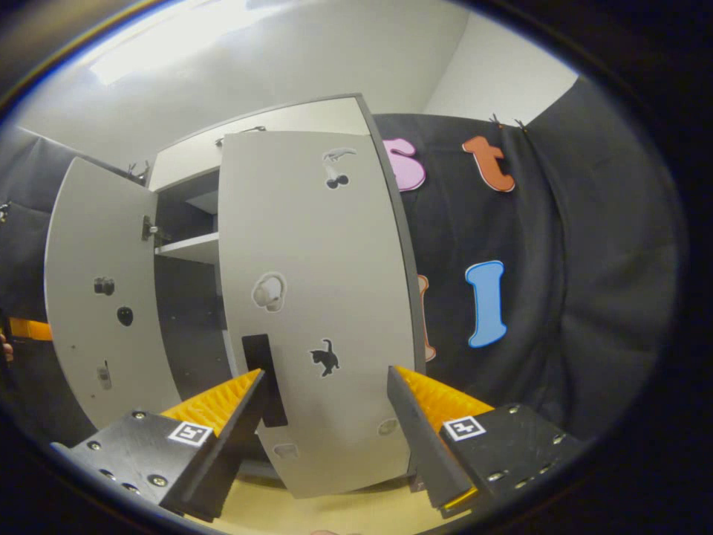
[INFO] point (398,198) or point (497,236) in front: Point (398,198).
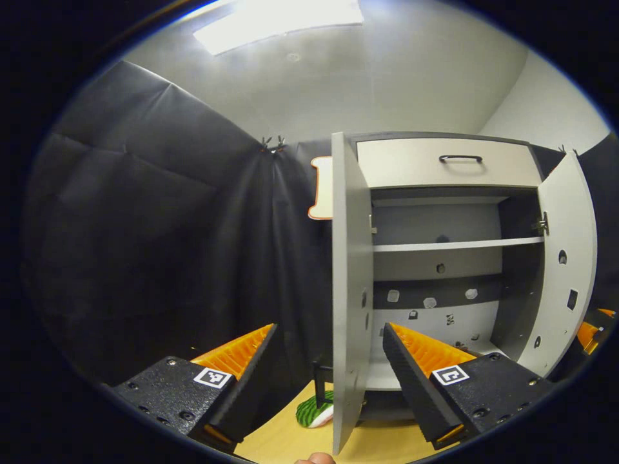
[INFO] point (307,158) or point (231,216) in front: Point (231,216).
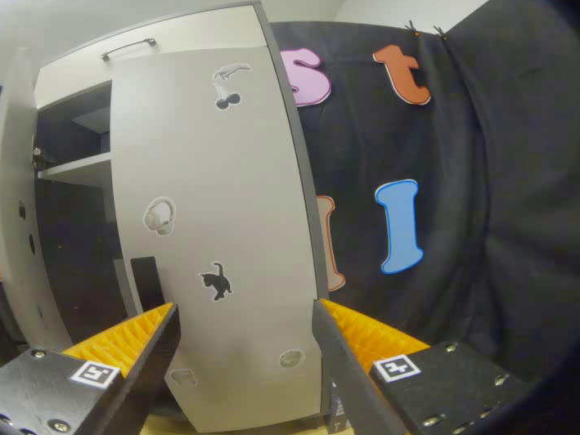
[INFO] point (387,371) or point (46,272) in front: Point (387,371).
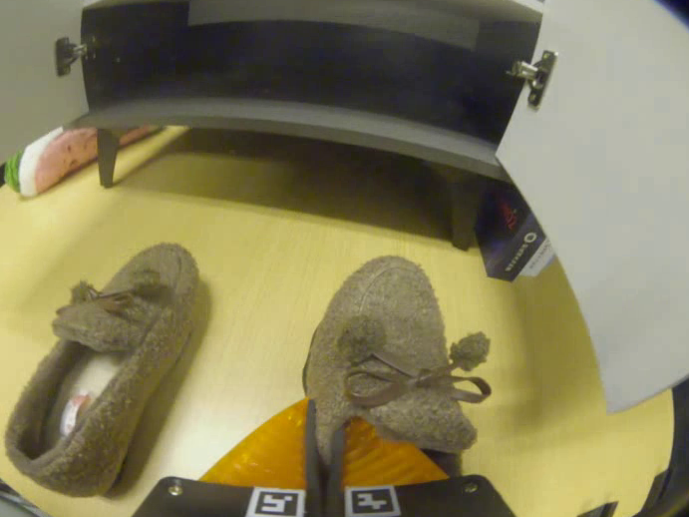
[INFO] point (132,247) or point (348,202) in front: Point (132,247).
